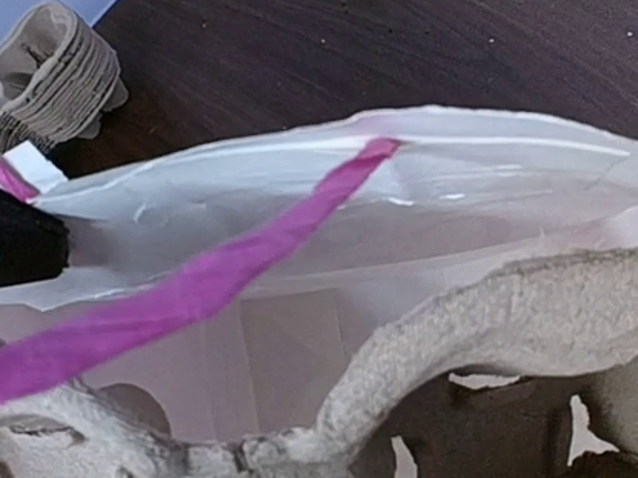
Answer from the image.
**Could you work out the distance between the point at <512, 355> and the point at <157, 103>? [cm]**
45.6

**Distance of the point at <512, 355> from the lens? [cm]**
6.8

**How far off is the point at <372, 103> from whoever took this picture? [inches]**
15.9

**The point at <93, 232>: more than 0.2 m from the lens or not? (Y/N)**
N.

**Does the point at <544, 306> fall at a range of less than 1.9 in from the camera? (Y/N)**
N.

